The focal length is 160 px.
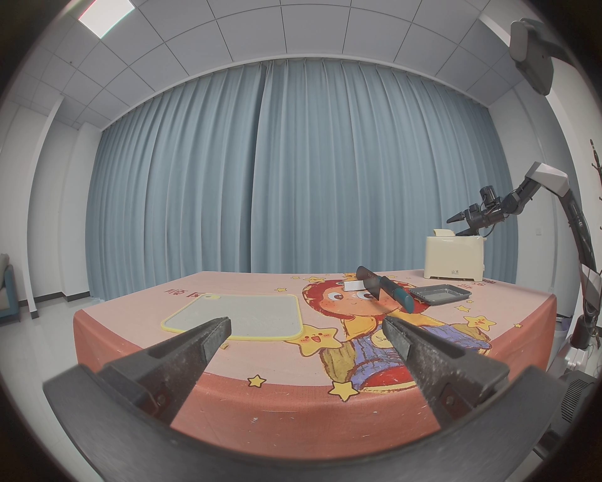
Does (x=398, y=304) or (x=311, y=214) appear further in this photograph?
(x=311, y=214)

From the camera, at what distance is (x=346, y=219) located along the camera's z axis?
1.15 meters

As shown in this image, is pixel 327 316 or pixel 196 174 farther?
pixel 196 174

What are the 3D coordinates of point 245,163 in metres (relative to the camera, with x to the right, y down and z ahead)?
(-0.424, -0.600, 1.157)

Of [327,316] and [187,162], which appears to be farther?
[187,162]

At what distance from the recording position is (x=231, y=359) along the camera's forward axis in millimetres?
169

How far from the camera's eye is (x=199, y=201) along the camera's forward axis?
119.8 cm

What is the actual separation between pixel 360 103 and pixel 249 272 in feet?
5.69

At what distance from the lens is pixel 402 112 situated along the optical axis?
111.7 centimetres

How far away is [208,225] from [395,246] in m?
1.48

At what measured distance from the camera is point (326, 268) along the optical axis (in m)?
1.16

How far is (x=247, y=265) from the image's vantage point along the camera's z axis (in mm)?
1166

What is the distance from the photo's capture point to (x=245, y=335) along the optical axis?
22.9 cm

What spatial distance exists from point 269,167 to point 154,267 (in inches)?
56.46

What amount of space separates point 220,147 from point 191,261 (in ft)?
3.31

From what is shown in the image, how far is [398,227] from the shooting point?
3.741ft

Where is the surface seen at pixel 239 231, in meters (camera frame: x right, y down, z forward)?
(-0.440, -0.065, 1.148)

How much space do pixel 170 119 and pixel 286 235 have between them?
1.89 m

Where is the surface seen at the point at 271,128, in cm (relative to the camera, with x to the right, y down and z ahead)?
(-23.6, -94.2, 118.8)

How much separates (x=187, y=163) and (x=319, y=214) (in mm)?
1257

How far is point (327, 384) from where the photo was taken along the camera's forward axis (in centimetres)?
13.5
